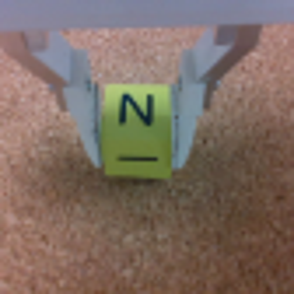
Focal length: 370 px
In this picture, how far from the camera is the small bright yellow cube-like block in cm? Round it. 17 centimeters
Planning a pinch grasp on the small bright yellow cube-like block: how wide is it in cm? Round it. 3 centimeters
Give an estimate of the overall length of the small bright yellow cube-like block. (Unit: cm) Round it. 4 centimeters
